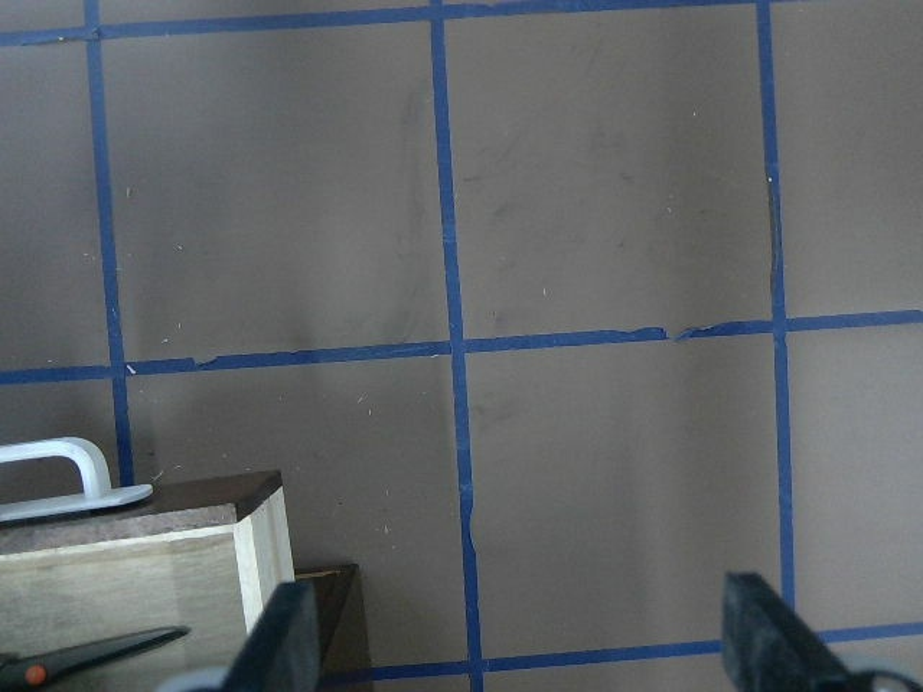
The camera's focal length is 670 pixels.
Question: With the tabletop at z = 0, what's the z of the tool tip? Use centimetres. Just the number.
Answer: 32.7

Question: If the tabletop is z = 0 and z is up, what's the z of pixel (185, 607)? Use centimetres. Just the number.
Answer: 12.5

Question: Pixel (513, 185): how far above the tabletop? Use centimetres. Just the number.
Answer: 0.0

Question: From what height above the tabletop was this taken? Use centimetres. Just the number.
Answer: 48.4

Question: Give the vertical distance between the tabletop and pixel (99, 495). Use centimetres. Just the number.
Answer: 11.7

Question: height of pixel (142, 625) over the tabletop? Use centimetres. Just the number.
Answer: 12.6

